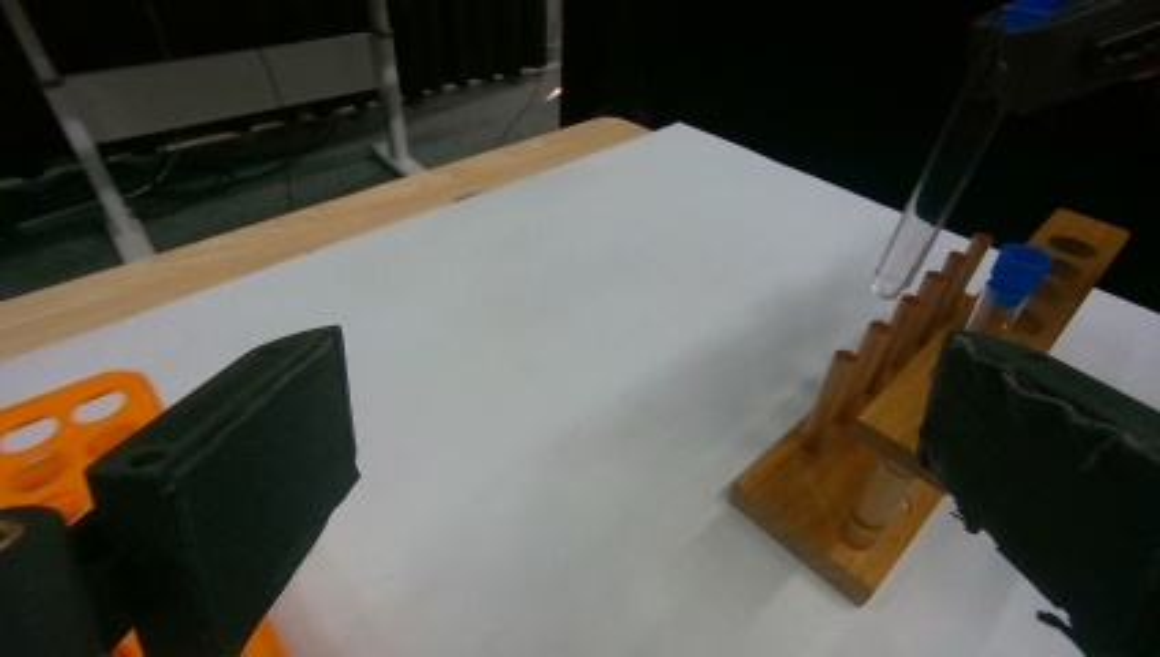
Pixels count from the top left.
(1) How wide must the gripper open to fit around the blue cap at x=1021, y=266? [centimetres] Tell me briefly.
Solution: 1.6 cm
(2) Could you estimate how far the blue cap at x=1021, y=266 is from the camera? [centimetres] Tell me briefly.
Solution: It's roughly 20.8 cm from the lens.
